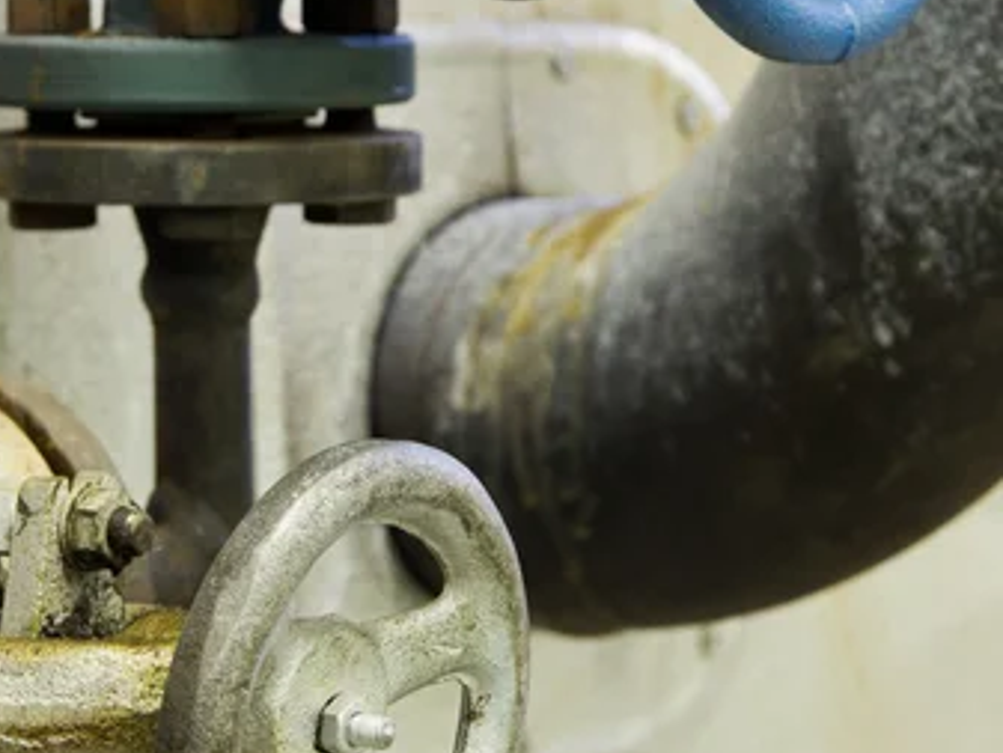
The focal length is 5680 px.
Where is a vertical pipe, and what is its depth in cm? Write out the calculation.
Pixel: (200, 385)
Edges: (186, 605), (206, 212)
Size in pixels = sqrt((206 - 186)**2 + (605 - 212)**2) = 394 px
True size ~ 10.6 cm
Depth = focal length * true size / size in pixels = 5680 * 10.6 / 394 = 152.8 cm
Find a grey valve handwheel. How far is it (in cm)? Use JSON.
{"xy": [328, 721], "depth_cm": 130.0}
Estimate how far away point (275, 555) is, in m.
1.267
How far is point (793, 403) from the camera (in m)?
1.636
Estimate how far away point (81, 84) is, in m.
1.497
